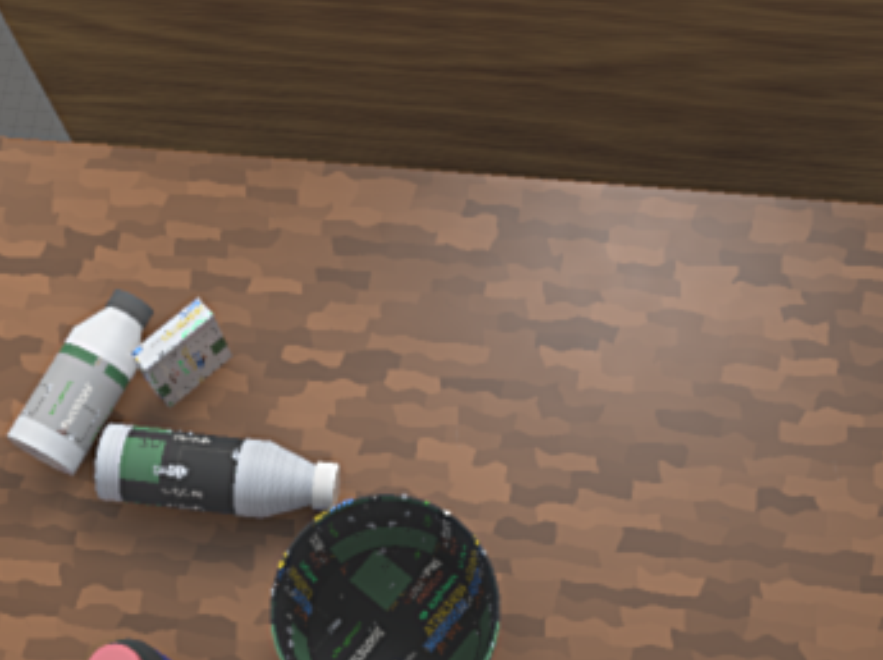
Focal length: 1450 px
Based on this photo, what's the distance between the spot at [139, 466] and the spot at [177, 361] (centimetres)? 7.1
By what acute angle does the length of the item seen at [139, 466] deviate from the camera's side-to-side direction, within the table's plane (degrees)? 7
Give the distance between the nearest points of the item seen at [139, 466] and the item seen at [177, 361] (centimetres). 2.2
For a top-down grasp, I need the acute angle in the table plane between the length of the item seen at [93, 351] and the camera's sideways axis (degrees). 63
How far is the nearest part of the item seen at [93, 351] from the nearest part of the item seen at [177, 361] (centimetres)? 1.2
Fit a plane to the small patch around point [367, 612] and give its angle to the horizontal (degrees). 0
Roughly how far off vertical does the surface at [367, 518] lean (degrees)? 4
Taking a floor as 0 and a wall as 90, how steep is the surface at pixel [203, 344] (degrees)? 90
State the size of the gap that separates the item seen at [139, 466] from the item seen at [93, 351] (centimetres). 0.9
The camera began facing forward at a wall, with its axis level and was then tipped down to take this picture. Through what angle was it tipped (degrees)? 69
